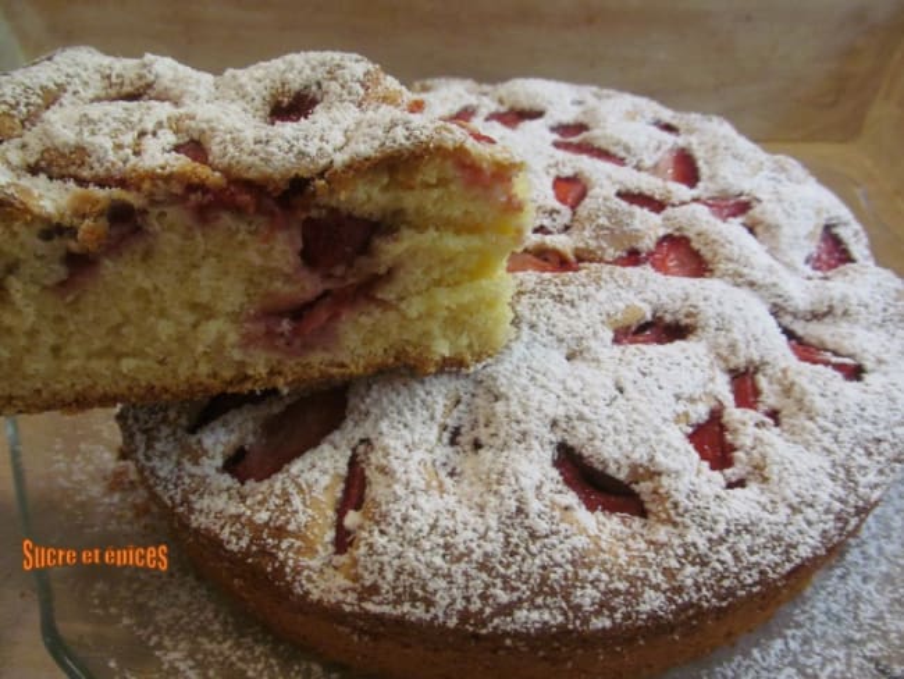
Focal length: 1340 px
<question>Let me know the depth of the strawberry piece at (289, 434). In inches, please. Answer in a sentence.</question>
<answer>Looking through the camera, the strawberry piece at (289, 434) is about 12.8 inches away.</answer>
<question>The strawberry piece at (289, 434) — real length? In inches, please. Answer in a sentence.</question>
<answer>The actual length of the strawberry piece at (289, 434) is close to 1.3 inches.</answer>
